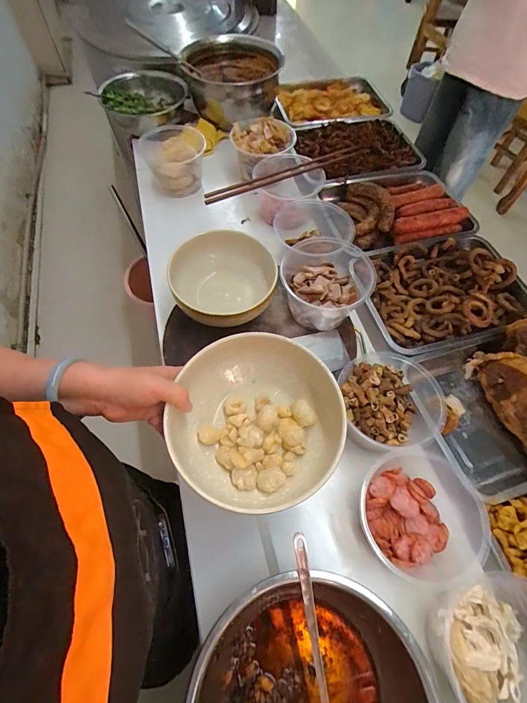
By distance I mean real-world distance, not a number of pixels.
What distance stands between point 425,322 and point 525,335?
172 millimetres

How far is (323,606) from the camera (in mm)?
494

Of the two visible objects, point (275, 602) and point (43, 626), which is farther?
point (275, 602)

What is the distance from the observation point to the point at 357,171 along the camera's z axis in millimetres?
908

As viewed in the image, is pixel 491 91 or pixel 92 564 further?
pixel 491 91

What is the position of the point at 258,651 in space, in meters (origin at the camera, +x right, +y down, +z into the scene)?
(-0.006, 0.406, 0.464)

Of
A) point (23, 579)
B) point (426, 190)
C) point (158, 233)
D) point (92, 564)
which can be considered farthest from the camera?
point (158, 233)

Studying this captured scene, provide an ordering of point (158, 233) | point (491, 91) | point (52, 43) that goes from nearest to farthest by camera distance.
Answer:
point (158, 233) < point (491, 91) < point (52, 43)

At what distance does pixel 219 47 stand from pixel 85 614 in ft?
4.465

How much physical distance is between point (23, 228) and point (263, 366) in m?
1.993

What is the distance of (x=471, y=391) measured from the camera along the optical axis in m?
0.667

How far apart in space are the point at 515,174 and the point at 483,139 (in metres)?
1.045

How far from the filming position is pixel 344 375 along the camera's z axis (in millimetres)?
563

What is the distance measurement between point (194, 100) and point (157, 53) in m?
0.141

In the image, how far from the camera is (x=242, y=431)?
0.437 m

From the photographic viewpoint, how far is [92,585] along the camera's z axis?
0.227 meters

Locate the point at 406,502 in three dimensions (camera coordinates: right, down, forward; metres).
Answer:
(0.218, 0.230, 0.520)

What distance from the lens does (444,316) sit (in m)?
0.677

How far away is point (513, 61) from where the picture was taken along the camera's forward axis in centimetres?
122.3

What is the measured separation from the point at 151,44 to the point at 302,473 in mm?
1163

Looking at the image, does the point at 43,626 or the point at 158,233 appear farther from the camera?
the point at 158,233

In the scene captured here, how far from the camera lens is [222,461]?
420 mm

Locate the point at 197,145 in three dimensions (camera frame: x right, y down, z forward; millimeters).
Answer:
(-173, -538, 897)
